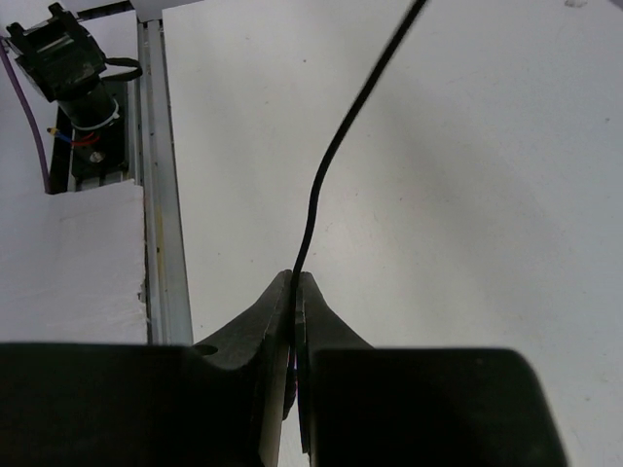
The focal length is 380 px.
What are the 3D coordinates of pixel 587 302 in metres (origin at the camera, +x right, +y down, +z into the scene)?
(0.255, 0.058, 0.349)

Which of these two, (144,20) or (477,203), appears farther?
(144,20)

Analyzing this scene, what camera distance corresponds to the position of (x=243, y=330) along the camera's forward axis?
3.49 inches

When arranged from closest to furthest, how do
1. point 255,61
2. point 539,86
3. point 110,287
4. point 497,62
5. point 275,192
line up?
1. point 110,287
2. point 275,192
3. point 539,86
4. point 497,62
5. point 255,61

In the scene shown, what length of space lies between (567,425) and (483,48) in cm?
50.6

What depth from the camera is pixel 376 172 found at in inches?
17.74

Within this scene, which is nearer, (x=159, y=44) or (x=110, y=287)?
(x=110, y=287)

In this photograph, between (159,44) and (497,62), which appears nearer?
(497,62)

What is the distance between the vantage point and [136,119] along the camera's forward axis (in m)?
0.541

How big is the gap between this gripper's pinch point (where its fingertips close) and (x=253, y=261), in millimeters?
257

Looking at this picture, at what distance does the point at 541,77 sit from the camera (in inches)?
20.27

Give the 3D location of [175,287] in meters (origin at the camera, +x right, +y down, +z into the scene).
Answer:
(-0.141, 0.050, 0.394)

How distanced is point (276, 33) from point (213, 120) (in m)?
0.215

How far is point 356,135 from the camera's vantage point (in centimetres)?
48.5

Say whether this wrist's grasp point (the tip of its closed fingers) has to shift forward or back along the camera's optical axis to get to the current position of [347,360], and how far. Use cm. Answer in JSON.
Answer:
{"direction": "back", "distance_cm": 11.5}

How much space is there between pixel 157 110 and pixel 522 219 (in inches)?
19.82

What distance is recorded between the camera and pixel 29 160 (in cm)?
51.1

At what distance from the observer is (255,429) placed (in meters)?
0.060

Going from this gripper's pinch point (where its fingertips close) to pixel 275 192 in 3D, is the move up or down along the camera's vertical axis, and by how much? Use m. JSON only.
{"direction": "up", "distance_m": 0.072}

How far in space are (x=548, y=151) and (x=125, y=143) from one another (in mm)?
532

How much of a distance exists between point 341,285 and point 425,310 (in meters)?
0.084

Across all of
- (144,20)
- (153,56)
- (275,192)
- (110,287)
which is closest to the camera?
(110,287)

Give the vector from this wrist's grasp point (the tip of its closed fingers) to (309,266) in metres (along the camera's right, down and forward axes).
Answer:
(0.003, 0.011, 0.243)

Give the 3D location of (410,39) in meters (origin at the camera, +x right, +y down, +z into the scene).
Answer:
(0.152, -0.309, 0.585)

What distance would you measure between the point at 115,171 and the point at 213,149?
12.9 centimetres

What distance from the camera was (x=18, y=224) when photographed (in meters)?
0.452

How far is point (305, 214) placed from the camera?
16.77 inches
